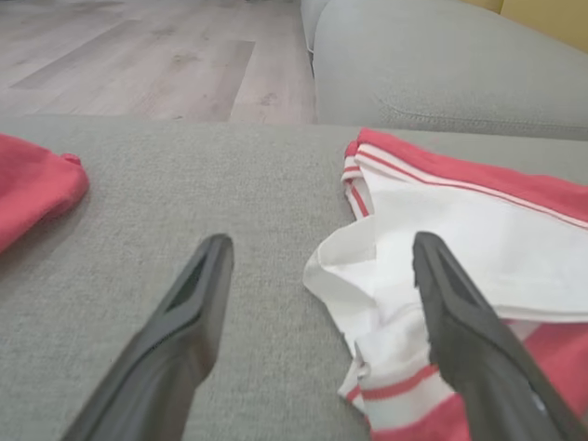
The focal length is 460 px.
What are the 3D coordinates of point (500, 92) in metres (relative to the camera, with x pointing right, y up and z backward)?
(0.289, 0.180, -0.617)

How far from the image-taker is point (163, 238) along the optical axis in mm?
247

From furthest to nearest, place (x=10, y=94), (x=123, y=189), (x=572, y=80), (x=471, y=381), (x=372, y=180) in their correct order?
(x=10, y=94)
(x=572, y=80)
(x=123, y=189)
(x=372, y=180)
(x=471, y=381)

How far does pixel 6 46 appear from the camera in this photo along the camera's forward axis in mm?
1866

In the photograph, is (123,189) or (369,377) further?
(123,189)

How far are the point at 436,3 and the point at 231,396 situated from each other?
51.19 inches

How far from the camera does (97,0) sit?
2891 mm

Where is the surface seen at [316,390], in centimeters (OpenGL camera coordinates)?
(0.9, -6.5, -17.7)

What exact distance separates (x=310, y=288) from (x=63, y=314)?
0.357ft

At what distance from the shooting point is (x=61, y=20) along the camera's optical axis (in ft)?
7.728

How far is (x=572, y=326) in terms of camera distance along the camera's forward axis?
6.92 inches

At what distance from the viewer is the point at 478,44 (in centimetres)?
81.0

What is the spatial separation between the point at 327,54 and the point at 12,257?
96.9 centimetres

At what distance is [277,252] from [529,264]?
12.1 cm

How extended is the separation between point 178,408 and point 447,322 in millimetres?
48

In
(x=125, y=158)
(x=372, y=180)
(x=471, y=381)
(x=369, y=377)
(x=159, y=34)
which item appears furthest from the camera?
(x=159, y=34)

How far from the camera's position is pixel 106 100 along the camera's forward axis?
1.437 meters

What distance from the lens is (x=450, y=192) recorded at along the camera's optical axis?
23.9 cm

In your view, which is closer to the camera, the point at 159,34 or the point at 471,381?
the point at 471,381

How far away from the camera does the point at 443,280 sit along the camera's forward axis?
3.48 inches

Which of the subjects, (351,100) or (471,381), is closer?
(471,381)

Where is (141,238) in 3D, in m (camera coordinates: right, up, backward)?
(-0.080, -0.010, -0.247)

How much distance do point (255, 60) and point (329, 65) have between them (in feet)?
3.239
